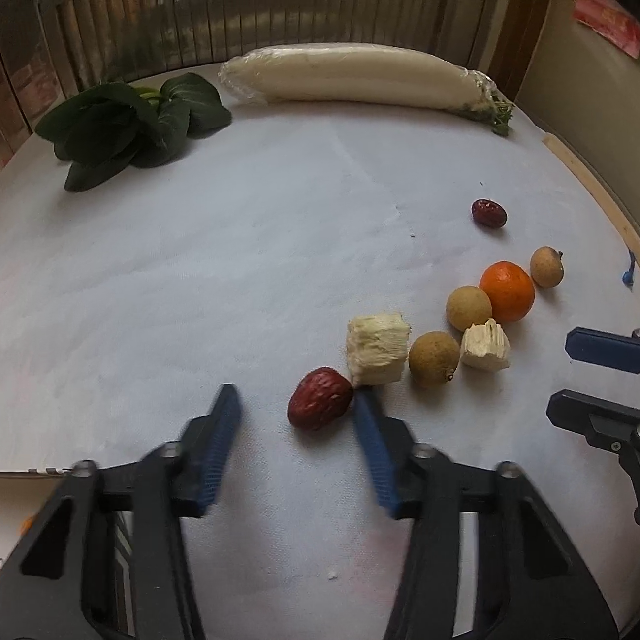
Q: Tell me the distance from the viewpoint to the long white radish @ [379, 74]. Answer in meters. A rough figure will do. Tell me briefly.
A: About 0.21 metres.
Q: need width of the wrinkled red date @ [322, 396]
Answer in meters. A rough figure will do. Tell me briefly.
A: Roughly 0.02 metres.
